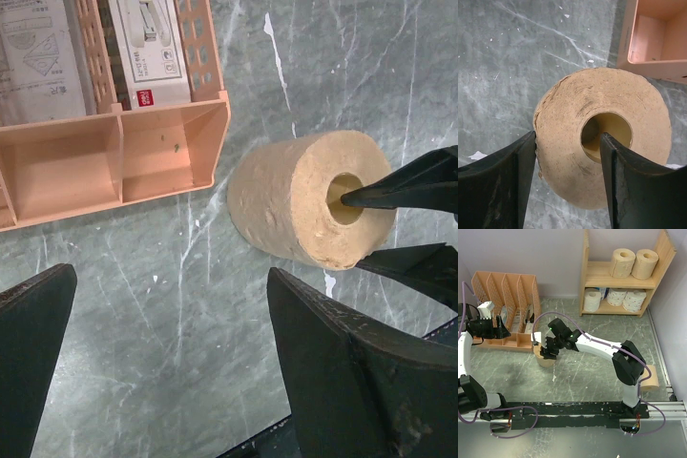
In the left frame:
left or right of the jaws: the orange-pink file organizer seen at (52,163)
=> left
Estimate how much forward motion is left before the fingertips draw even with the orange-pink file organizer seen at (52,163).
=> 145 millimeters
